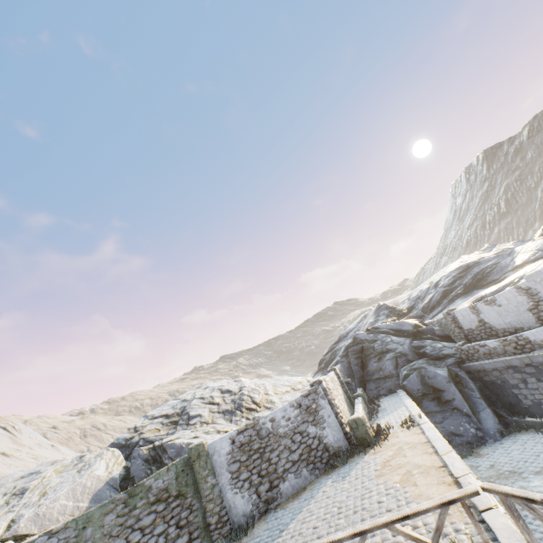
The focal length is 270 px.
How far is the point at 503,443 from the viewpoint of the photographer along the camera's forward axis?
13.5 meters

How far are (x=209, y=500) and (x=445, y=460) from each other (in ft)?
26.3

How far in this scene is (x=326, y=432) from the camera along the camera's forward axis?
470 inches

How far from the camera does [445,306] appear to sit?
83.5 ft

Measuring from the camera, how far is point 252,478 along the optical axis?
1053 cm

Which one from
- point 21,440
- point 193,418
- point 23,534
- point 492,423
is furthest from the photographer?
point 21,440

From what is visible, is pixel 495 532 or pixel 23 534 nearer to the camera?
pixel 495 532

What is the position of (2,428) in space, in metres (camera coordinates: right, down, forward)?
(-56.35, 33.02, 56.97)

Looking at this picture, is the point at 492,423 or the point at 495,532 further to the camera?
the point at 492,423

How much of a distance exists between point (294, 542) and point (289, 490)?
3333mm

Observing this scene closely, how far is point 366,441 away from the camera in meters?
11.6

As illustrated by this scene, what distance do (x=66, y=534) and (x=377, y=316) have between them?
26.1 metres

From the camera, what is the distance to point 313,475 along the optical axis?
11.0 metres

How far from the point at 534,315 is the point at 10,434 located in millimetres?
85025

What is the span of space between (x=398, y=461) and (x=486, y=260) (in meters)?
26.5

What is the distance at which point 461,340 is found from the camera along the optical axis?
700 inches

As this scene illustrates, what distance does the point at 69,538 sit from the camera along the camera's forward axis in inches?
341

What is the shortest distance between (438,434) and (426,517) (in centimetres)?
391

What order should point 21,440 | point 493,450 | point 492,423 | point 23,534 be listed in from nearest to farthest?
point 23,534 < point 493,450 < point 492,423 < point 21,440

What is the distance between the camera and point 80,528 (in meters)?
8.83

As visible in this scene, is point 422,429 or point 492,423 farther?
point 492,423

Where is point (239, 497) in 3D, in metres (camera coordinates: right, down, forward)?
(-1.19, 8.45, 10.15)

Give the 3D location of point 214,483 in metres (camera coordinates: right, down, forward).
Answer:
(-2.12, 7.85, 10.06)
